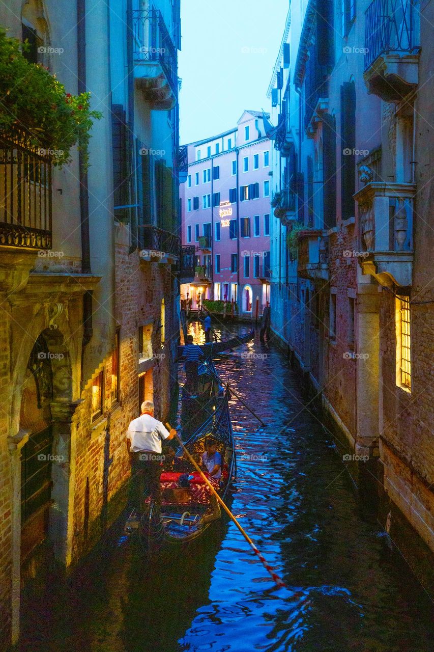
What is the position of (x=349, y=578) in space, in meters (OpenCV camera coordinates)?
(1.45, 2.76, 7.17)

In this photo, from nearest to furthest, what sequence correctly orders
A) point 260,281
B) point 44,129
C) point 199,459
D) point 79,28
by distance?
1. point 44,129
2. point 79,28
3. point 199,459
4. point 260,281

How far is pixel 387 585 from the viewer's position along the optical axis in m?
6.94

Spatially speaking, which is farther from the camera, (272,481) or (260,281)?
(260,281)

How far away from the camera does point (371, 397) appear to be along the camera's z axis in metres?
9.50

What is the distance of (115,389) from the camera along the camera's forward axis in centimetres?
830

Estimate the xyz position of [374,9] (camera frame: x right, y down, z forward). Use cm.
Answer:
(178, -356, 739)

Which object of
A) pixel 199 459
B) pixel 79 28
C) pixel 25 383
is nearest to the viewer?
pixel 25 383

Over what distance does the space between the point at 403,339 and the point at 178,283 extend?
38.8 feet

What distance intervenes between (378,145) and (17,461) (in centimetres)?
620

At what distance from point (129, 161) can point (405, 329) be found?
13.1 ft

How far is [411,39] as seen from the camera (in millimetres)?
6617

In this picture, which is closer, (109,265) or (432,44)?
(432,44)

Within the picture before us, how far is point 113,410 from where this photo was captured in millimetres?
8102

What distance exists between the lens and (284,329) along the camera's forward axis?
27094 millimetres

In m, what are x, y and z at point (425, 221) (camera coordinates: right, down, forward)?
(2.06, -1.03, 6.48)

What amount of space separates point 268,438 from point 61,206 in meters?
8.41

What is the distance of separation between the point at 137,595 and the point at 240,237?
36093 mm

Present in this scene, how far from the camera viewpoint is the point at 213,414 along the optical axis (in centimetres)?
1116

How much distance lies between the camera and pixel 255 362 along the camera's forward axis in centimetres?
2370

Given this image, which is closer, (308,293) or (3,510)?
(3,510)

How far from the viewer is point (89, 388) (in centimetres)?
695

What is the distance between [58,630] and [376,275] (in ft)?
16.0
